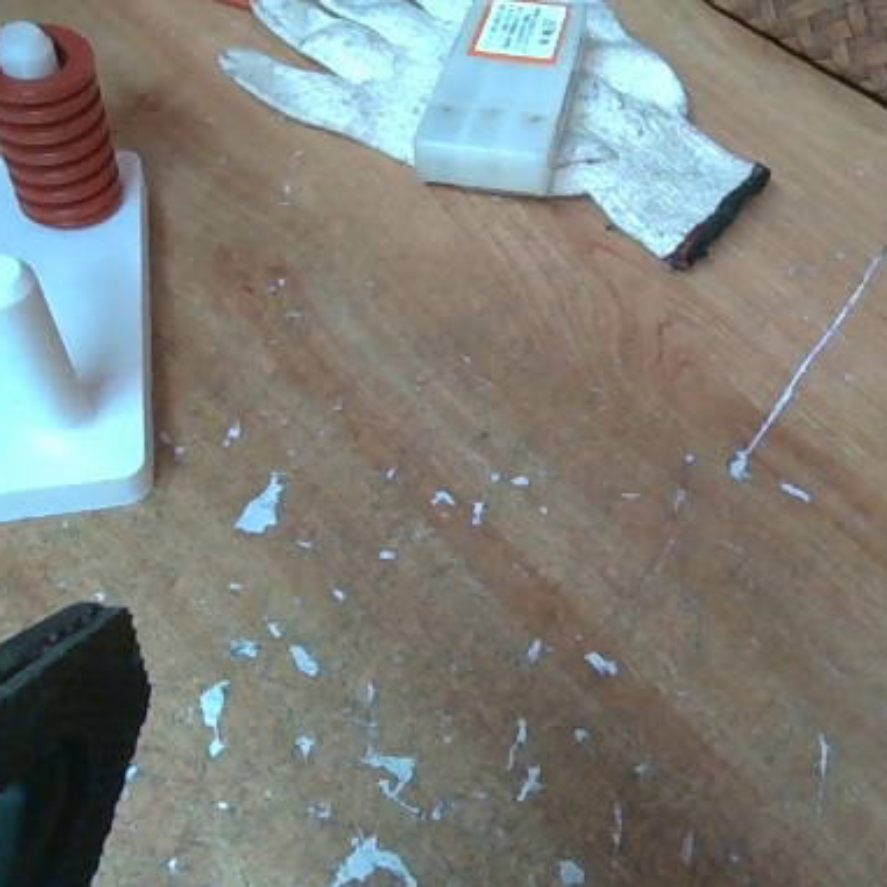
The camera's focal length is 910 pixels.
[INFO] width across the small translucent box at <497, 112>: 0.049 m
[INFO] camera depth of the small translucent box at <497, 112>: 0.322 m
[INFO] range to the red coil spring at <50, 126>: 0.246 m
